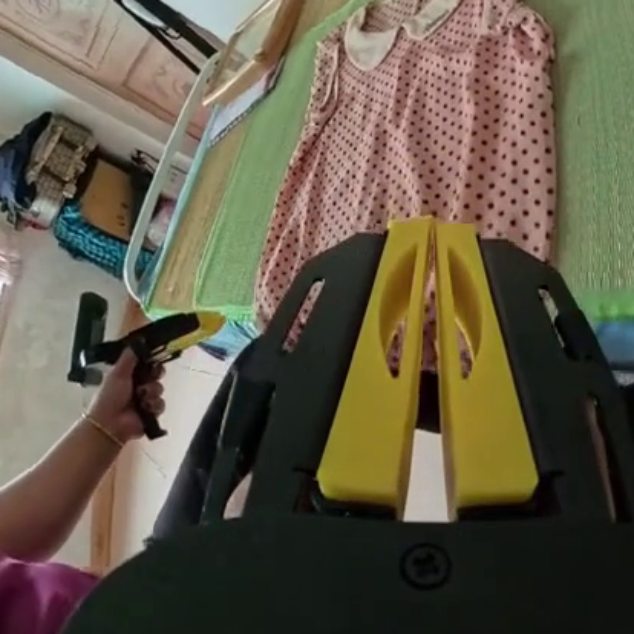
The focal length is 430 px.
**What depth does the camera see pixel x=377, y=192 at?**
597 millimetres

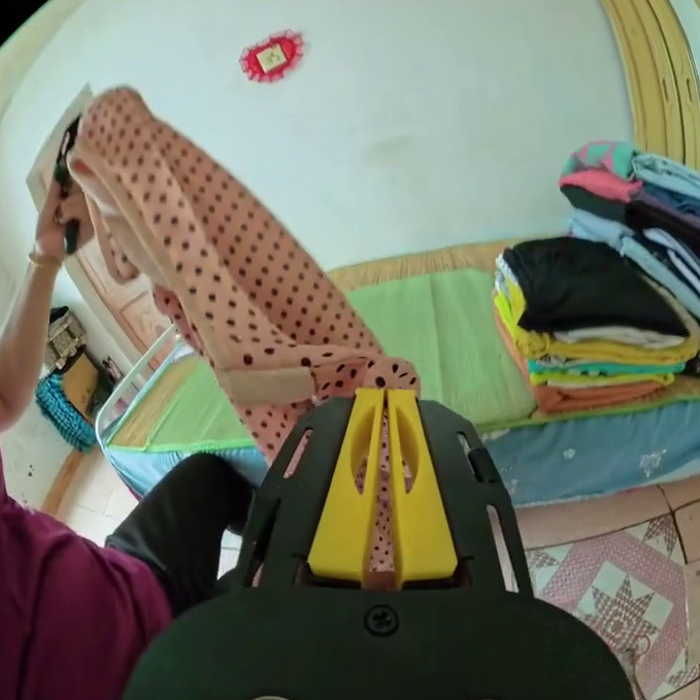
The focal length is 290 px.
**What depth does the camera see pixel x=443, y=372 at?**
868 millimetres

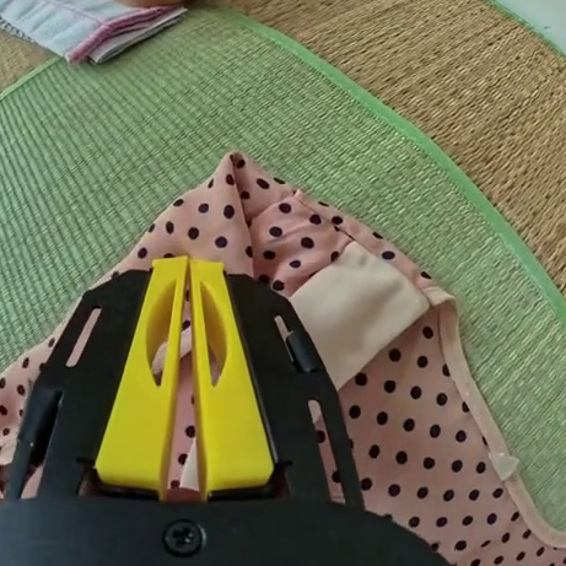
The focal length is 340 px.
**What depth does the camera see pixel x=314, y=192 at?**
229 millimetres

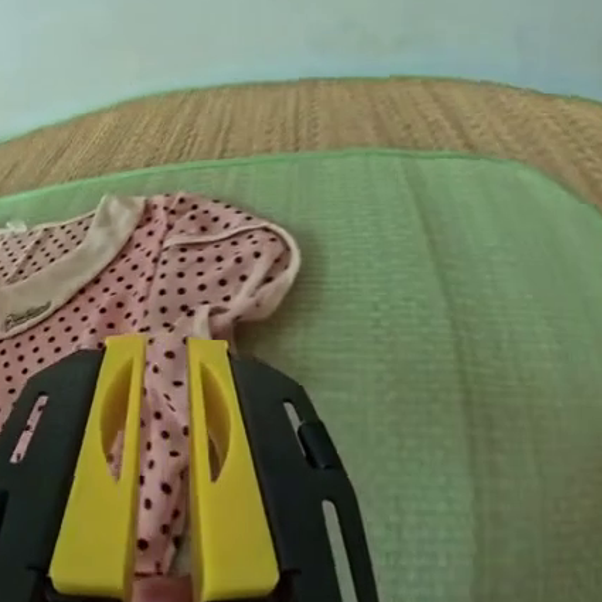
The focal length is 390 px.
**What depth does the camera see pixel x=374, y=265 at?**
367 millimetres

